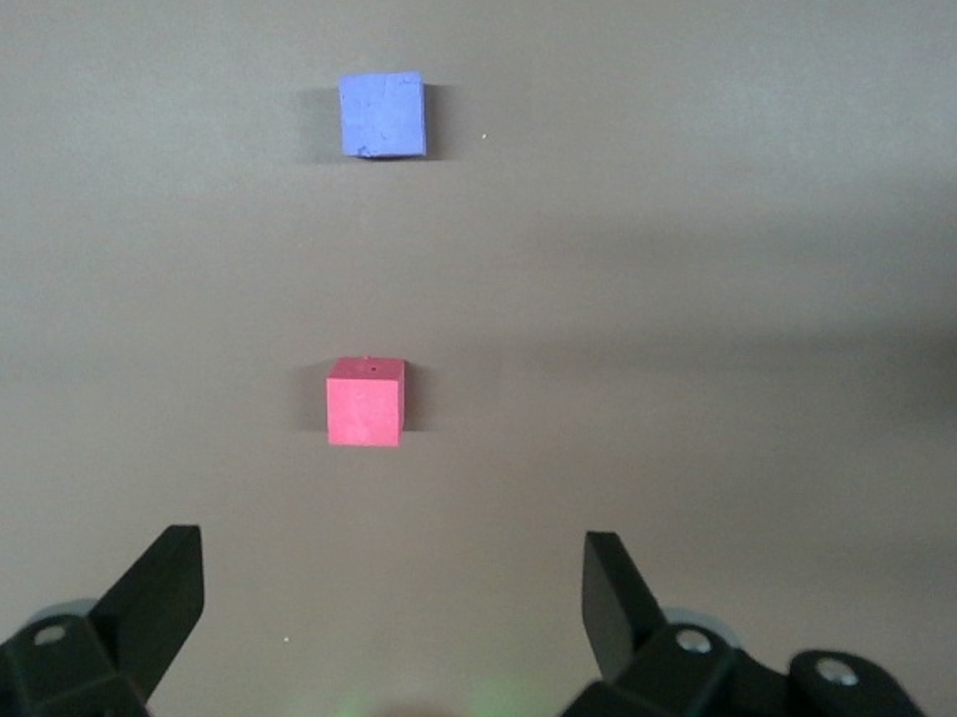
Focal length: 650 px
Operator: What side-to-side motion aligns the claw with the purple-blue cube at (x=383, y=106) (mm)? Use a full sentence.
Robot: Centering the tool tip on the purple-blue cube at (x=383, y=106) calls for a sideways translation of 29 mm to the left.
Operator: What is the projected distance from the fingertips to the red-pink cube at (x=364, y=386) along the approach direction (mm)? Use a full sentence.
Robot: Measured along the approach axis, the fingertips are short of the red-pink cube at (x=364, y=386) by 372 mm.
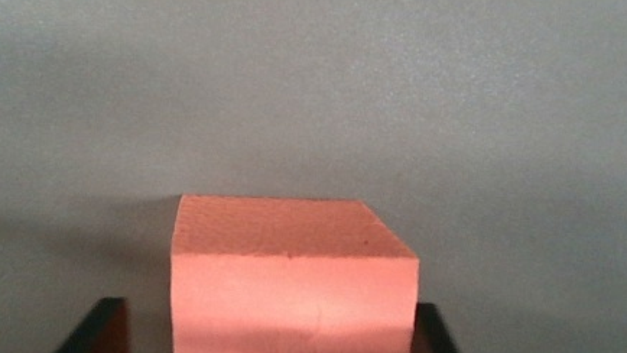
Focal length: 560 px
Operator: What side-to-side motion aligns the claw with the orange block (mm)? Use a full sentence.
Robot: Centering the tool tip on the orange block calls for a sideways translation of 8 mm to the right.
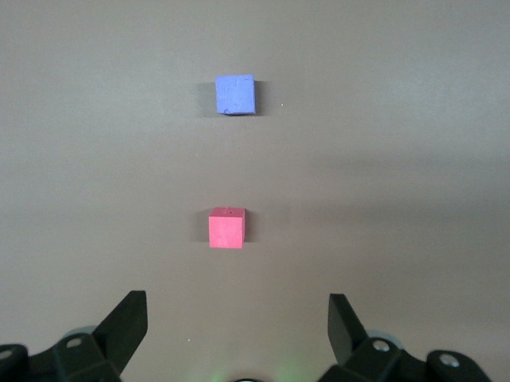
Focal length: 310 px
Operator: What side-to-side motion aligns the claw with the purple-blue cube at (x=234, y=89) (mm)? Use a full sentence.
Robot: Centering the tool tip on the purple-blue cube at (x=234, y=89) calls for a sideways translation of 27 mm to the left.
